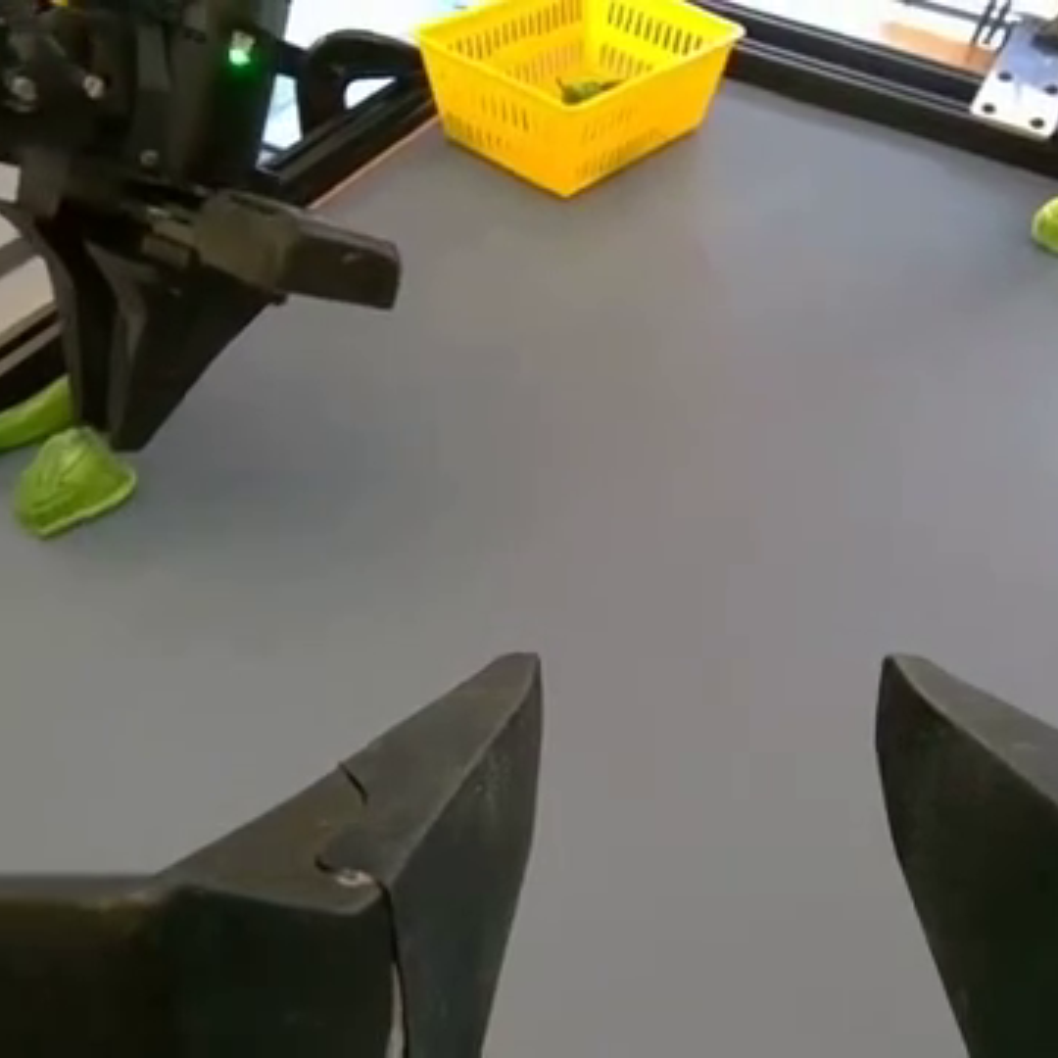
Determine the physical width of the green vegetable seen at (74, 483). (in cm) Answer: ~3.8 cm.
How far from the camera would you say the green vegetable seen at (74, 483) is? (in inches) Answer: ~12.8 in.
